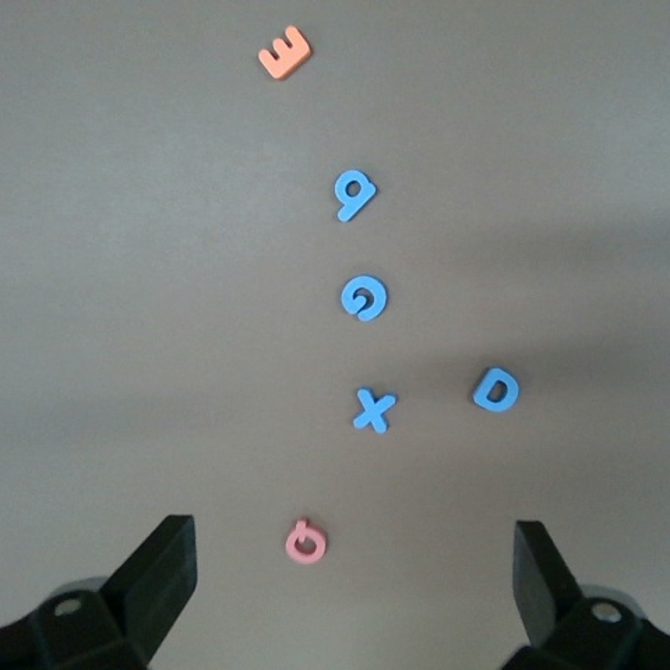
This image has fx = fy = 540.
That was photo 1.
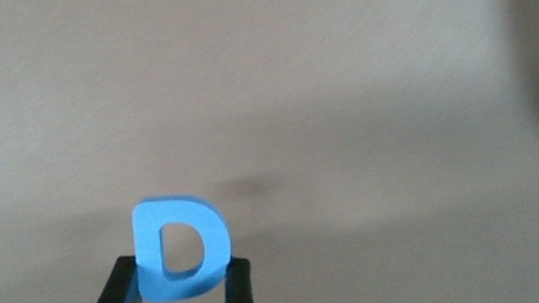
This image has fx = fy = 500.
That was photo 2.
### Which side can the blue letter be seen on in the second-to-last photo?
right

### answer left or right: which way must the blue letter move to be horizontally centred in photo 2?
right

